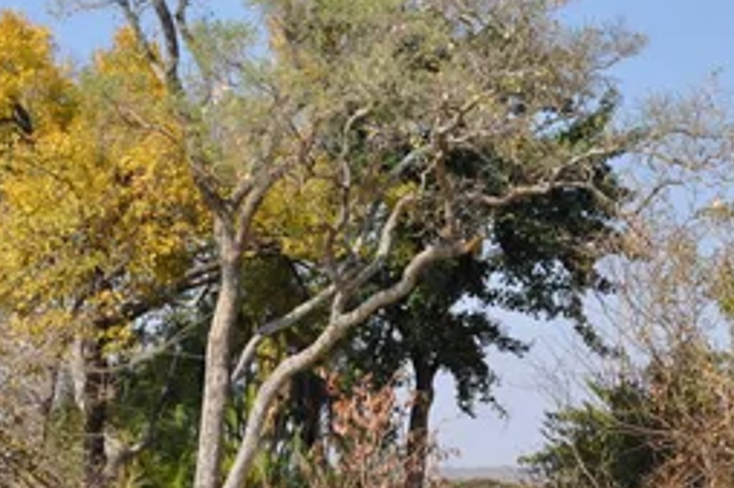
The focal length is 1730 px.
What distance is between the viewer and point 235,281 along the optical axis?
69.0 feet

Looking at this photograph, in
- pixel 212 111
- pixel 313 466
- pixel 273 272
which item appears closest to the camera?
pixel 313 466

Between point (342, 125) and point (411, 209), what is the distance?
1.74m

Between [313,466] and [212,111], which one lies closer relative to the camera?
[313,466]

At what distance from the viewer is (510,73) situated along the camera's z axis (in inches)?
807

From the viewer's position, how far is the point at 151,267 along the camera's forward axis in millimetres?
22251

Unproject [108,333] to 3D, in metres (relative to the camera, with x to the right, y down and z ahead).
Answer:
(-3.28, 1.14, 21.90)

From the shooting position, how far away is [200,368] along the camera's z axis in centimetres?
2419

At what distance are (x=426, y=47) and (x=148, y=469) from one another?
24.0ft

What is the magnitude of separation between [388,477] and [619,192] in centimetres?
1460

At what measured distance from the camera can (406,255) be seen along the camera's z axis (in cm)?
2308

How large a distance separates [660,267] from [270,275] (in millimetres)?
11191

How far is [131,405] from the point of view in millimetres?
23853

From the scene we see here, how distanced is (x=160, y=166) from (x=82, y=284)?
6.02 feet

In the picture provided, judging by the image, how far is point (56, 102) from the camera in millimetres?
23709

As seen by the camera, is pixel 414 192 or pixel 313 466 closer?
pixel 313 466

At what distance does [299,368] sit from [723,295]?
299 inches

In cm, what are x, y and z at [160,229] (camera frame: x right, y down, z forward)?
(-269, -18, 2249)

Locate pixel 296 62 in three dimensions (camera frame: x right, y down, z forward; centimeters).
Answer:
(-84, -217, 2064)

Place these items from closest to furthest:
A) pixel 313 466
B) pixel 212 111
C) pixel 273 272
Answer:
pixel 313 466 < pixel 212 111 < pixel 273 272

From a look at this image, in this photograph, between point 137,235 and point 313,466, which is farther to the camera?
point 137,235

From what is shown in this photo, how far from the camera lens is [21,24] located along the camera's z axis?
24056 mm

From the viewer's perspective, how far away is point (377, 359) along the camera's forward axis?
22792 mm
